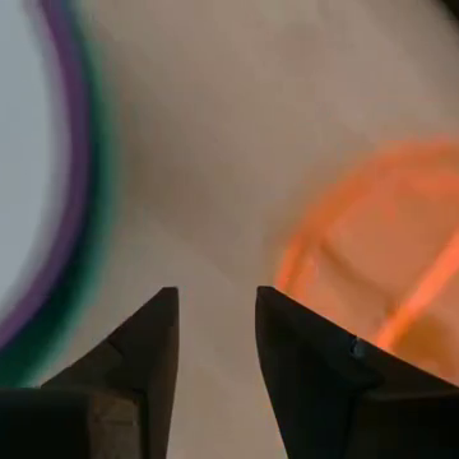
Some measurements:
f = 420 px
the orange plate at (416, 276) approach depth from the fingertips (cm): 10
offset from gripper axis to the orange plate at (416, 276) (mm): right: 116 / down: 42
